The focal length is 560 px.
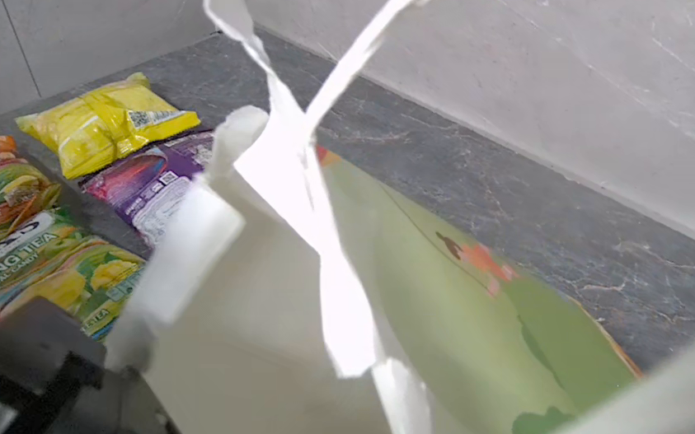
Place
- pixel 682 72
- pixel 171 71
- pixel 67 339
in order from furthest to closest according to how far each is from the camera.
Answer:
pixel 171 71 → pixel 682 72 → pixel 67 339

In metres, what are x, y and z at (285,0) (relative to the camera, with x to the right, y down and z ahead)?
(-0.081, -0.285, 0.808)

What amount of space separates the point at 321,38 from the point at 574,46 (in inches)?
14.75

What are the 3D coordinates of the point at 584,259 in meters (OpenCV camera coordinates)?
(0.213, 0.037, 0.468)

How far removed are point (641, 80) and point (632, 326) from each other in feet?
0.74

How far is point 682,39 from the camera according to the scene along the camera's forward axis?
0.45m

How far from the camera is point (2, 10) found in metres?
0.70

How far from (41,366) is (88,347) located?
20mm

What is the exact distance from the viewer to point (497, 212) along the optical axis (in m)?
0.52

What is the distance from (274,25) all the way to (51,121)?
0.37 m

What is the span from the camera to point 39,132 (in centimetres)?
58.8

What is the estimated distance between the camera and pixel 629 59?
49.4cm

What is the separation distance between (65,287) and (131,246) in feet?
0.28

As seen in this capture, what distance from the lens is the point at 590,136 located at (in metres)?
0.55

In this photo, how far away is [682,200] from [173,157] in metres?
0.49

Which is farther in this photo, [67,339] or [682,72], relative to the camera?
[682,72]

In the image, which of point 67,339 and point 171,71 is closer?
point 67,339

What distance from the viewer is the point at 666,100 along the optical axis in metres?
0.48

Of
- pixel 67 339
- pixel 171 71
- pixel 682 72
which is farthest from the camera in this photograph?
pixel 171 71

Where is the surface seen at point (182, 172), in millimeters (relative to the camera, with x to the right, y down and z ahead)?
(-140, -36, 515)

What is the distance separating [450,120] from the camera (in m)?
0.64

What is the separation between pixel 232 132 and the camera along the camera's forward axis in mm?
163
